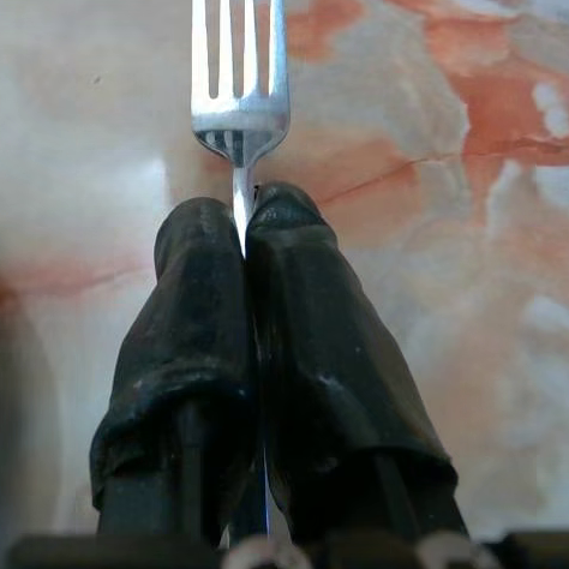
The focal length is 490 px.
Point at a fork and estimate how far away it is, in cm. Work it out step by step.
Position in the image: (241, 113)
Opposite edges: (192, 125), (288, 125)
Size in the image = 288 - 192 = 96 px
Physical size ~ 2.5 cm
Depth = focal length * physical size / size in the image = 490 * 2.5 / 96 = 12.8 cm
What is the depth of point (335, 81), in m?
0.165
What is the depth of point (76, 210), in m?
0.139
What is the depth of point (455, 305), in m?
0.130
